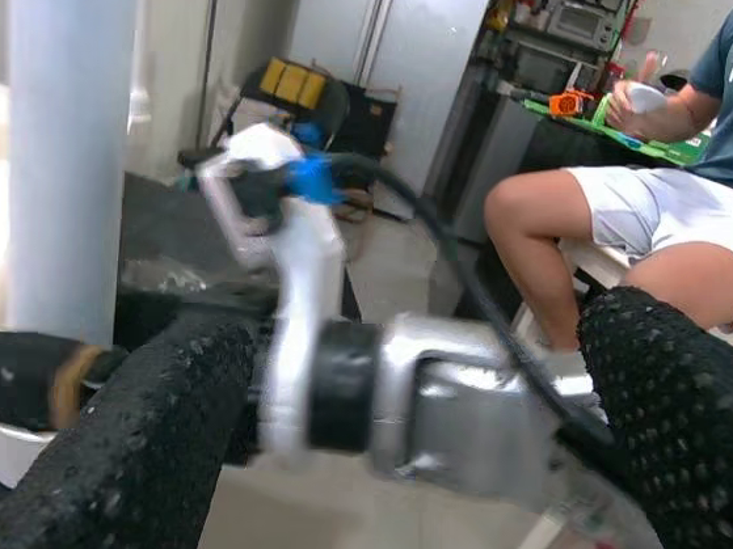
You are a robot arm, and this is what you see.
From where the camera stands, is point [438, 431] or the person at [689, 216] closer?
point [438, 431]

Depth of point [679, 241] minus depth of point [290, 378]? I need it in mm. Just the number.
687

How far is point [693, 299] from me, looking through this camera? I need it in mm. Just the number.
802

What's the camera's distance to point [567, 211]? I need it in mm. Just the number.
981

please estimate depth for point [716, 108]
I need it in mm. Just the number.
1008

